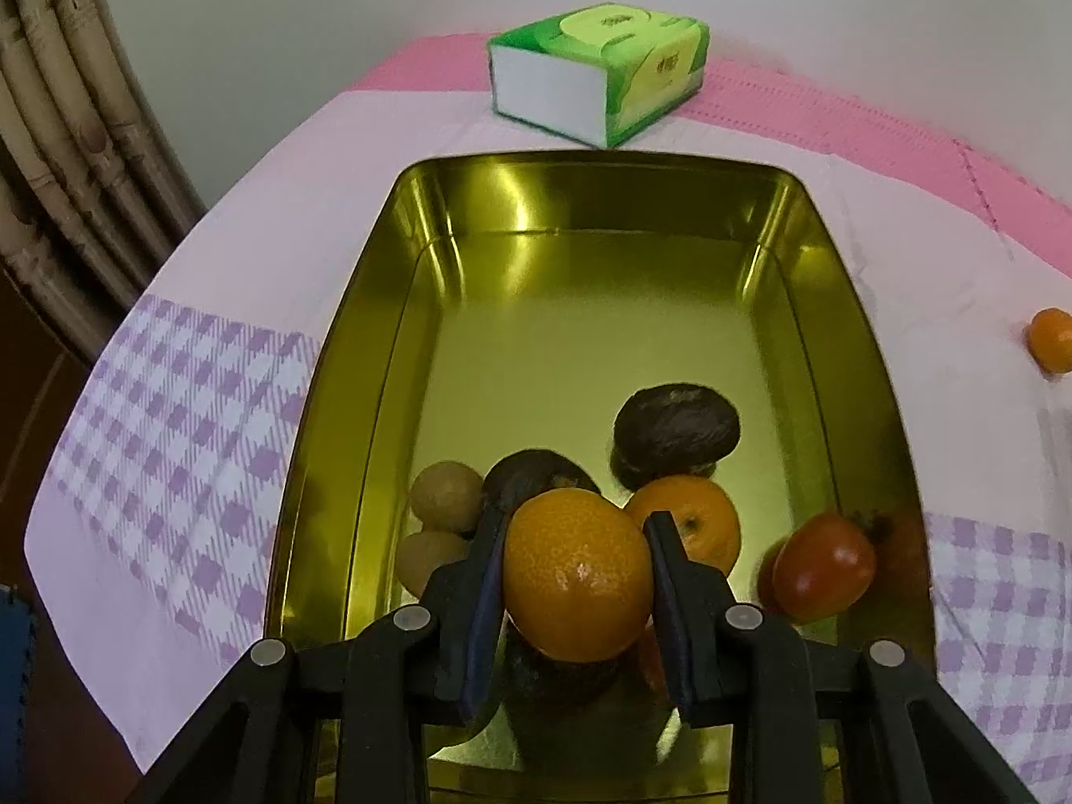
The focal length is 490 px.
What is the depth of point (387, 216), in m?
0.173
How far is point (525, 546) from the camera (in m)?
0.096
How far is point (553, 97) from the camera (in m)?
0.256
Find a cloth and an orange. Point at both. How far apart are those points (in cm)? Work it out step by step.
Cloth: pixel (216, 363), depth ≈ 19.3 cm
Orange: pixel (574, 556), depth ≈ 9.2 cm
Gap across the image ≈ 18.3 cm
Depth gap = 19.3 - 9.2 = 10.1 cm
Distance = √(gap across the image² + depth gap²) = √(18.3² + 10.1²) = 20.9 cm
